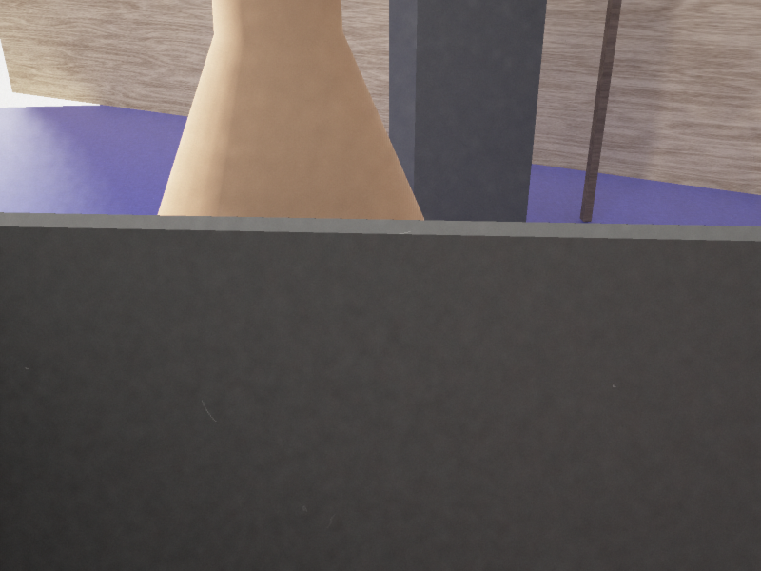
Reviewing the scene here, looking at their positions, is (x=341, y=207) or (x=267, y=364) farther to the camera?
(x=341, y=207)

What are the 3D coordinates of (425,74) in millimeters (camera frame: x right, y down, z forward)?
(114, -533, 1773)

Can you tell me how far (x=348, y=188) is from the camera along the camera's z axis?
0.168 m

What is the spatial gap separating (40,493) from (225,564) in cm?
3.5

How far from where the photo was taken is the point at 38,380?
0.373 ft

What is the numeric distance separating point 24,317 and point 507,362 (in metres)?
0.075

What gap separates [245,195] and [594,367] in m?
0.092

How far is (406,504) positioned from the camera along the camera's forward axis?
121 millimetres

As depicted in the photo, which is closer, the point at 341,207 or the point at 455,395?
the point at 455,395

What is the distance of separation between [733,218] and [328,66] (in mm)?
2739

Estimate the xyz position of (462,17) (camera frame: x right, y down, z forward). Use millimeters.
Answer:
(202, -659, 1724)

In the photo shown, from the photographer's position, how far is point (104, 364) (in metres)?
0.112

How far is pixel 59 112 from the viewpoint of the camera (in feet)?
13.813

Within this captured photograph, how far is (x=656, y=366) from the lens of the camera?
0.106 m

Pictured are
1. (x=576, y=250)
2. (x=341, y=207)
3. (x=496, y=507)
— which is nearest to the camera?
(x=576, y=250)

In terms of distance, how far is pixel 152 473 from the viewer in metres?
0.121

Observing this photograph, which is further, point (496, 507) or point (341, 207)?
point (341, 207)

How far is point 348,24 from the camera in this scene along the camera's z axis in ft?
11.100

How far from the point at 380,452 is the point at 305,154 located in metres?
0.077

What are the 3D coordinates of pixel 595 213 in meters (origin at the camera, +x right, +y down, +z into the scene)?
(0.804, -0.268, 2.615)

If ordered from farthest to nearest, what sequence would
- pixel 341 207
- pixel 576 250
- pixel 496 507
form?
pixel 341 207
pixel 496 507
pixel 576 250

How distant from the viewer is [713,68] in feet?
8.894

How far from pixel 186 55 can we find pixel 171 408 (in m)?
4.176
